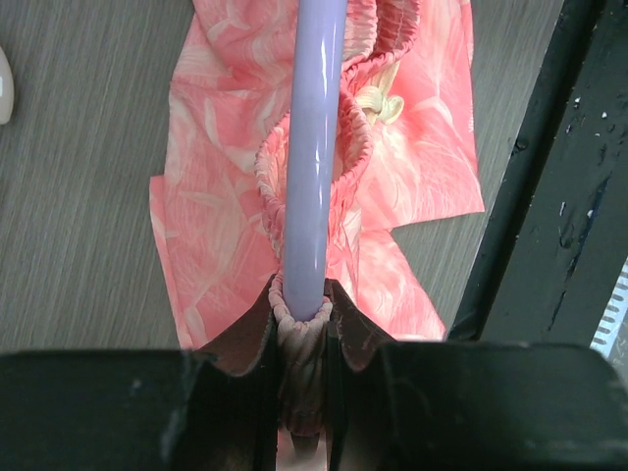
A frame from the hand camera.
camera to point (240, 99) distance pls Estimated at 27 cm.
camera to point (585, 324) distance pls Estimated at 35 cm.
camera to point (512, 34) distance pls Estimated at 32 cm.
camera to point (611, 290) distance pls Estimated at 35 cm.
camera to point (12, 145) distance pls Estimated at 29 cm.
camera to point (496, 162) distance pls Estimated at 33 cm.
